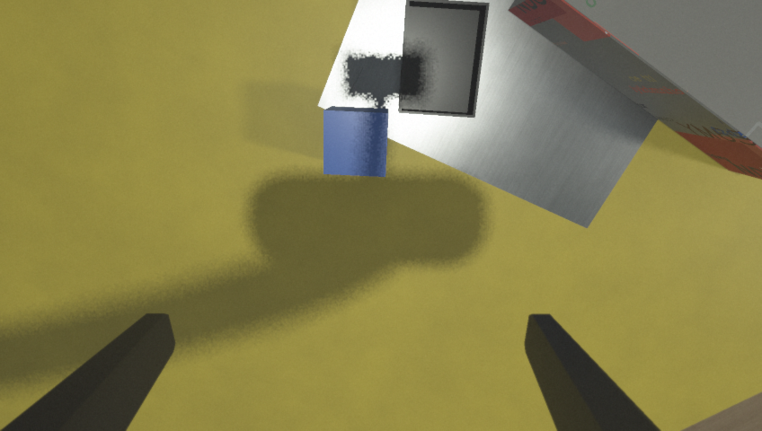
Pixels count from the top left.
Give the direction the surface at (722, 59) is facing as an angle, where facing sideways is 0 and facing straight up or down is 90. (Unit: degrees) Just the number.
90
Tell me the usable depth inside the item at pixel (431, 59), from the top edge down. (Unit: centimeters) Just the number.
2.0
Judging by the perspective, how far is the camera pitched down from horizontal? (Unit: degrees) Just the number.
72
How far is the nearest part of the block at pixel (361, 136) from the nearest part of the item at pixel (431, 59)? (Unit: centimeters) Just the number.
0.7
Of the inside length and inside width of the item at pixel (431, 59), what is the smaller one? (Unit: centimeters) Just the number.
4.6
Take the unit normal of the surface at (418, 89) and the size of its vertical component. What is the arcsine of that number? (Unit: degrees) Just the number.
90
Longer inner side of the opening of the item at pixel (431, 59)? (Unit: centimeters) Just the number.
6.4
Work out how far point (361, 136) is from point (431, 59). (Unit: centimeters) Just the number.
7.5
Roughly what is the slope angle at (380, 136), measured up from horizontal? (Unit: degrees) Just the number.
0
